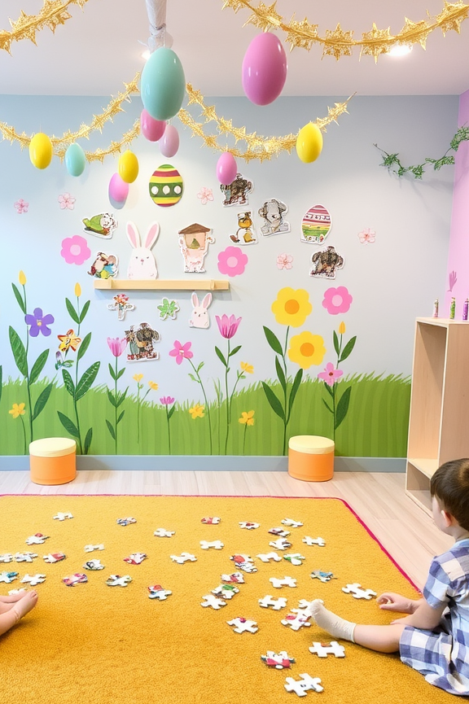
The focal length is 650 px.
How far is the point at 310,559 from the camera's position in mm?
3173

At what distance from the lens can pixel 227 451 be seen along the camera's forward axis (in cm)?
465

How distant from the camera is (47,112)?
4.26 m

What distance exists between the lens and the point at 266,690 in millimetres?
2164

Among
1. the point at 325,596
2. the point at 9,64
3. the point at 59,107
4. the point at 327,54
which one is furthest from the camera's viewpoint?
the point at 59,107

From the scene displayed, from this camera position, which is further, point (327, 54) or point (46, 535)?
point (46, 535)

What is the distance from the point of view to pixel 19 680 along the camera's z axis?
6.98ft

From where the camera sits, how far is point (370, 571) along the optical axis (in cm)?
308

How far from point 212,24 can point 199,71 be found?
2.51ft

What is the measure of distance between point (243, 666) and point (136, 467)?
2401 millimetres

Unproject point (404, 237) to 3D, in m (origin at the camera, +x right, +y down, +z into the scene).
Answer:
(1.15, -0.79, 4.60)

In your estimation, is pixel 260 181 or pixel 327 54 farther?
pixel 260 181

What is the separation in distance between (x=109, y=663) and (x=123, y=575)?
665 mm

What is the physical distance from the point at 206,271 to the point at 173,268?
0.74ft

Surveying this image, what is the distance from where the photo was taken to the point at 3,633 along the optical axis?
238cm

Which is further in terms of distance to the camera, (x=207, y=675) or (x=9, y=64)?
(x=9, y=64)

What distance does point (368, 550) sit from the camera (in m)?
3.31

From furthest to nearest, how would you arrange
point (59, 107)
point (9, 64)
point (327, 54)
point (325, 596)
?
point (59, 107) → point (9, 64) → point (325, 596) → point (327, 54)

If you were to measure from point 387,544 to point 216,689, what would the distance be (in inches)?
60.4

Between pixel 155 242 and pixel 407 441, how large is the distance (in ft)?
7.21

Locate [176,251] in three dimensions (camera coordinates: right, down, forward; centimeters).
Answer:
(-41, -70, 446)

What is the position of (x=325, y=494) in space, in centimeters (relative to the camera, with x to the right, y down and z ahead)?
(56, 90, 420)

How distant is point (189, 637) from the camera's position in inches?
96.2
